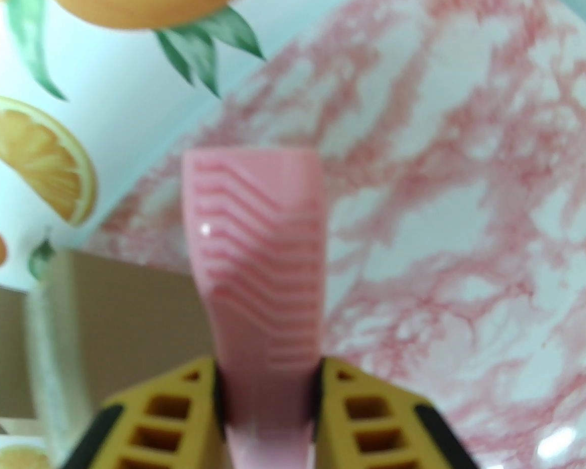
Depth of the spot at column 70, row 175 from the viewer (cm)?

About 42.9 centimeters.

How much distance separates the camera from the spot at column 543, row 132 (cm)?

Approximately 18.5 centimeters.

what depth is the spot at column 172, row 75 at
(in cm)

That's 36.0 centimeters.

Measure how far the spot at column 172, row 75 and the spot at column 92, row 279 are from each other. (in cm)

About 28.3 centimeters apart.

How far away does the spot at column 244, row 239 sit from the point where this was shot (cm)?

The camera is 7.7 centimeters from the spot at column 244, row 239.

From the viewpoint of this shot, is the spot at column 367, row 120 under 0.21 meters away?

No

